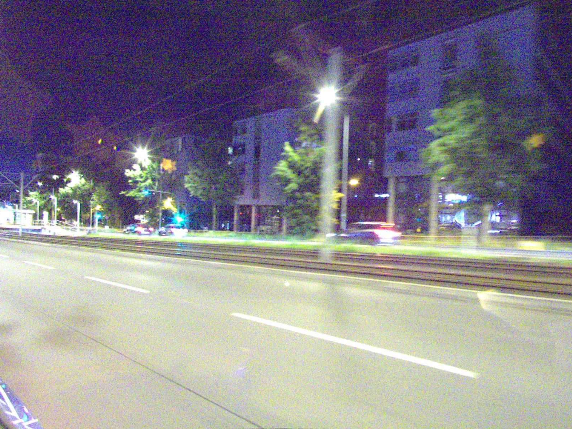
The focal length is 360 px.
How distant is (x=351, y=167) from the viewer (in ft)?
210

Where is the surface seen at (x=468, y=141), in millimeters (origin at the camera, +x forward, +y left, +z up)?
(22072, -11292, 4413)

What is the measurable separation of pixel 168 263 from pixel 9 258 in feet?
27.5

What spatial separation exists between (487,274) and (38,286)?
10.7m

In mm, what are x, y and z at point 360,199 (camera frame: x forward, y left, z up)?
(61869, -12917, 2490)

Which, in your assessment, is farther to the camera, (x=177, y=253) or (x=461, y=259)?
(x=177, y=253)

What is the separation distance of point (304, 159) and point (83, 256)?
22305 millimetres

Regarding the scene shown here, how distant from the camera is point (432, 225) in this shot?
37.5 m

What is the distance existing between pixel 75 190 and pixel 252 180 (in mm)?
40460

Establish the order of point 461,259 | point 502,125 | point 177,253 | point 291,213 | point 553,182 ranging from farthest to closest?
point 553,182
point 291,213
point 502,125
point 177,253
point 461,259

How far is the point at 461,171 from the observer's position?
22.7 metres

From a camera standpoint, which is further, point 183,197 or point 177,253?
point 183,197

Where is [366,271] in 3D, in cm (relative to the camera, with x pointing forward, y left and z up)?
(1011, -227, -156)

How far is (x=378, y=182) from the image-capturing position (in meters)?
70.8

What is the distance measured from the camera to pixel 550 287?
6.27m

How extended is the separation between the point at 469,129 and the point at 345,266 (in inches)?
591

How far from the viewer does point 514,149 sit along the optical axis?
2145 centimetres

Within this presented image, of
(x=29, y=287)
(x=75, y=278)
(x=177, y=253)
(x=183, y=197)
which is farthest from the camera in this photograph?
(x=183, y=197)

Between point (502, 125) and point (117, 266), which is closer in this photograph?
point (117, 266)

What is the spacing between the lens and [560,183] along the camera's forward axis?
41.4 m

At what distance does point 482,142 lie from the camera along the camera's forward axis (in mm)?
21107

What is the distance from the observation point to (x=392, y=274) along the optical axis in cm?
960

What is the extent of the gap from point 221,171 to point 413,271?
117 ft
